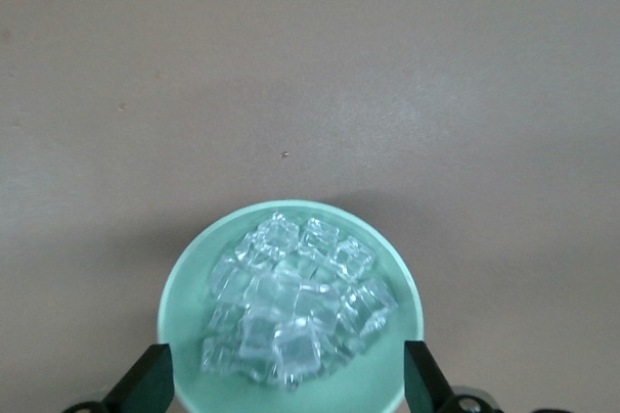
(1) Is my end effector aligned on the bowl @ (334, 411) inside 5.1 centimetres? Reply YES or NO.
Solution: NO
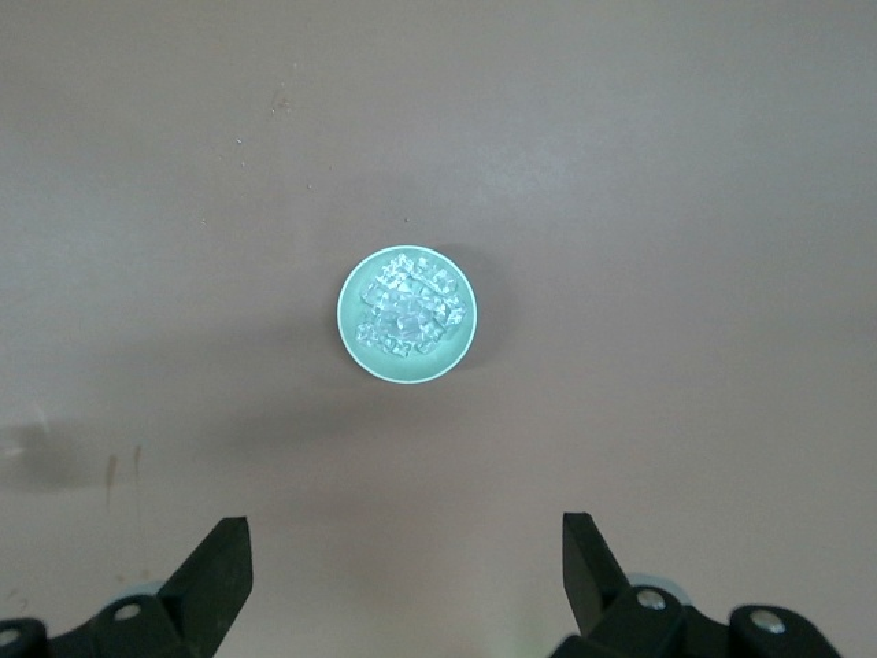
(2) Is my end effector aligned on the bowl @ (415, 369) inside 4 centimetres? Reply YES or NO.
Solution: YES
